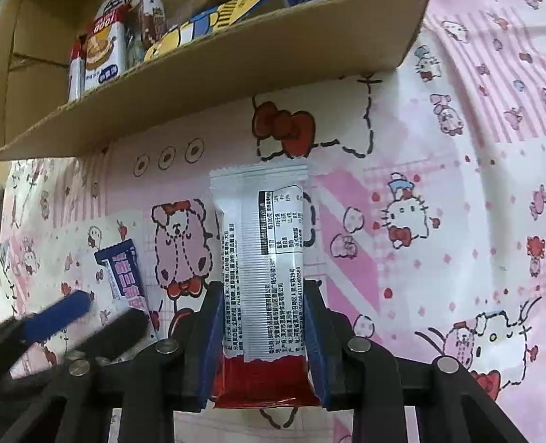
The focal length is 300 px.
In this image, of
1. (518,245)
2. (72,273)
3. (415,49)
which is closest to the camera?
(518,245)

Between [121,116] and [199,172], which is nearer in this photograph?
[121,116]

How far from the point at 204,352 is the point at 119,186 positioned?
0.170 meters

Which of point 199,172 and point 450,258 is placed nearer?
point 450,258

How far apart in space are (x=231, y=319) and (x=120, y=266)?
11.1 centimetres

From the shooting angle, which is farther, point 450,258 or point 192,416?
point 192,416

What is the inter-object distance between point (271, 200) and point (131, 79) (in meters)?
0.077

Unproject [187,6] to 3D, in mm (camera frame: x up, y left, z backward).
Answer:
(164, 64, -176)

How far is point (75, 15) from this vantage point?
0.672 ft

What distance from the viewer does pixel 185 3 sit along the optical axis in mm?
178

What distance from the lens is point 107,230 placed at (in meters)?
0.201

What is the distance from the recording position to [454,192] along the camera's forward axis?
0.131m

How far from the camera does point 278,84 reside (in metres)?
0.160

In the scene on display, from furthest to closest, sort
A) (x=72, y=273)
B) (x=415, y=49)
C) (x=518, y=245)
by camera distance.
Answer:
(x=72, y=273) > (x=415, y=49) > (x=518, y=245)

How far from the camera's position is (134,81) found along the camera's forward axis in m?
0.103

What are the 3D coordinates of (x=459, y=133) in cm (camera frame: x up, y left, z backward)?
(4.7, -10.2, -13.3)

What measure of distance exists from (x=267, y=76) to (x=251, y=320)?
0.388ft

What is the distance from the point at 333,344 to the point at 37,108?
0.279 meters

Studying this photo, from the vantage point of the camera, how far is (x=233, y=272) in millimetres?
117

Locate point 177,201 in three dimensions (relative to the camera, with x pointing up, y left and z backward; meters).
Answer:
(0.012, 0.061, -0.185)

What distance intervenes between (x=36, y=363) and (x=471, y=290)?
37.0cm

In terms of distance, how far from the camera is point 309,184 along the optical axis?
15.9cm

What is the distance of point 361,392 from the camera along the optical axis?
0.064m
